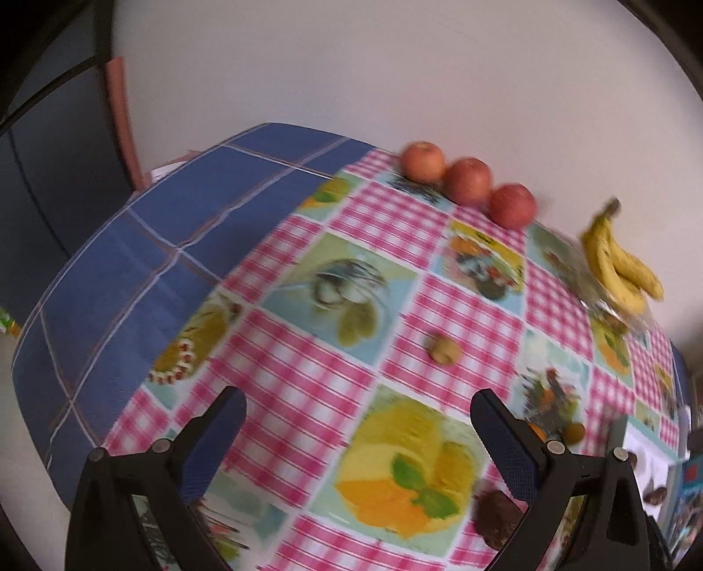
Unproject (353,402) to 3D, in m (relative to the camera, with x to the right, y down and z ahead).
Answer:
(-0.002, 0.072, 0.197)

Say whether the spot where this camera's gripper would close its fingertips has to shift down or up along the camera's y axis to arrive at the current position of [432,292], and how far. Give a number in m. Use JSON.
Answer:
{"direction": "up", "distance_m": 0.050}

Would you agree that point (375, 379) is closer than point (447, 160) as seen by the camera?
Yes

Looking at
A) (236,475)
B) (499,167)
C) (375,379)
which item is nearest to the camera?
(236,475)

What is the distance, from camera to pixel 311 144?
420 millimetres

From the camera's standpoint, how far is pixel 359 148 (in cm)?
42.4

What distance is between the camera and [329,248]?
27.8cm

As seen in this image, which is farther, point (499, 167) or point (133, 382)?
point (499, 167)

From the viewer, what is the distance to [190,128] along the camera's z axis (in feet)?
1.889

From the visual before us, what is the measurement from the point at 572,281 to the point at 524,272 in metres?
0.099

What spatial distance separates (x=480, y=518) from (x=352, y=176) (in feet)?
1.389

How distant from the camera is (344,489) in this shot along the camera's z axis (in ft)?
0.528

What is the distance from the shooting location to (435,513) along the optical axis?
0.505ft

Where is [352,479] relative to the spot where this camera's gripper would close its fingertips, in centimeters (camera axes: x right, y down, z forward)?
(-0.2, 8.8, 3.5)

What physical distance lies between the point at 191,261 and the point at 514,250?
0.408 meters

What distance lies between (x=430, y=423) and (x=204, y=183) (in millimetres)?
425

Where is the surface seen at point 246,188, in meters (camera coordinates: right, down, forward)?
(-0.153, -0.167, 0.327)

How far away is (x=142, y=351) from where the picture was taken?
190 mm

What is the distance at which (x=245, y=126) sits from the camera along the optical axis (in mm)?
513

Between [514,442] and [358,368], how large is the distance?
0.152 m

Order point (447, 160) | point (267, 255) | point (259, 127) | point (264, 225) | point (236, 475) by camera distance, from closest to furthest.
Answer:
point (236, 475), point (267, 255), point (264, 225), point (447, 160), point (259, 127)

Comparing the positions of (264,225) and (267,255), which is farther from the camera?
(264,225)

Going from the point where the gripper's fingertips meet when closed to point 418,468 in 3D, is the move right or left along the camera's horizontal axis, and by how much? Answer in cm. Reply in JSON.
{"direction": "right", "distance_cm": 4.7}

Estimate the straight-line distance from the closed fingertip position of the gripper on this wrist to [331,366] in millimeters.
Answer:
83

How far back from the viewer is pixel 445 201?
0.362 m

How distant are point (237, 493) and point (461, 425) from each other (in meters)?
0.182

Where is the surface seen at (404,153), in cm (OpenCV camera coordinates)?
(7.3, -23.3, 35.6)
